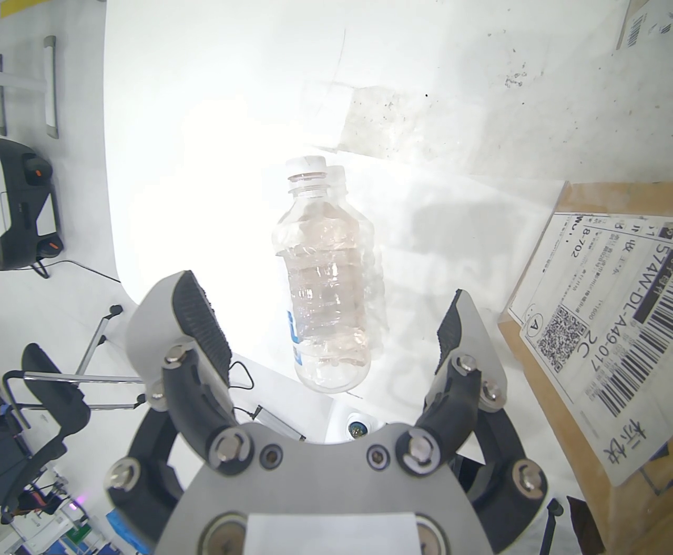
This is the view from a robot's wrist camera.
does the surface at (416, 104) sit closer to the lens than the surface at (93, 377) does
Yes
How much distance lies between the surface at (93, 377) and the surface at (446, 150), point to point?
About 1633 millimeters
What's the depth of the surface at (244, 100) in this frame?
About 212 millimeters
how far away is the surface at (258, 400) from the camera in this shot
About 1244 millimeters
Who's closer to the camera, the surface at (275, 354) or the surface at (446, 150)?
The surface at (446, 150)
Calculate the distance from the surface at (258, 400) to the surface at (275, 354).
About 1118 millimeters
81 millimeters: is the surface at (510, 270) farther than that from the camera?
Yes
